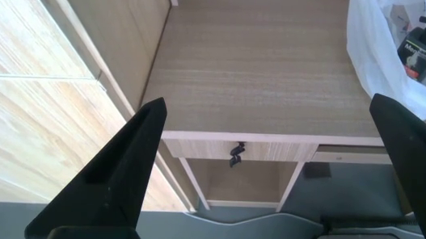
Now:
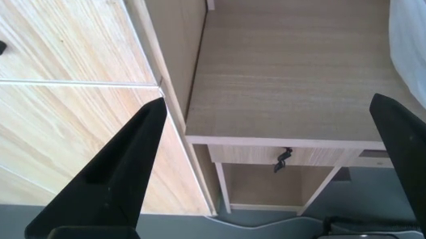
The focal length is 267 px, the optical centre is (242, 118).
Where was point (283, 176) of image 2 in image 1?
[259, 173]
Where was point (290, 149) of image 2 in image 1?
[242, 144]
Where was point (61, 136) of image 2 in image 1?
[16, 130]
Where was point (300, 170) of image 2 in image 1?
[277, 167]
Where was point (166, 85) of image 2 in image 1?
[108, 78]
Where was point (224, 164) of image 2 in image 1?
[188, 159]
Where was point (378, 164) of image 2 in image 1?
[337, 159]
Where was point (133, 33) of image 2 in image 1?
[55, 25]
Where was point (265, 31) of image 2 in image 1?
[226, 27]
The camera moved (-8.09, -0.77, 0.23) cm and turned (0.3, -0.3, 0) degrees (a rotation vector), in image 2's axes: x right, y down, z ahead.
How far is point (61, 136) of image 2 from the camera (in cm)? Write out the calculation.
Match in image 1: (16, 130)
Lens distortion: small
Without the rotation = (16, 130) rotated by (-0.3, 0.3, 0) degrees = (18, 131)
Disparity in x = 18 - 61 = -43 px
Pixels from centre = 18 - 242 = -224 px
Depth = (focal length * move right - pixels from centre * move ahead) / disparity = (267 * (-8.09) - (-224) * 0.23) / (-43) = (-2160.03 - (-51.52)) / (-43) = -2108.51 / (-43) = 49.0 cm
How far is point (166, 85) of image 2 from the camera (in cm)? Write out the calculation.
Match in image 1: (108, 78)
Lens distortion: small
Without the rotation = (108, 78) rotated by (-0.3, 0.3, 0) degrees = (110, 80)
Disparity in x = 110 - 166 = -56 px
Pixels from centre = 110 - 242 = -132 px
Depth = (focal length * move right - pixels from centre * move ahead) / disparity = (267 * (-8.09) - (-132) * 0.23) / (-56) = (-2160.03 - (-30.36)) / (-56) = -2129.67 / (-56) = 38.0 cm
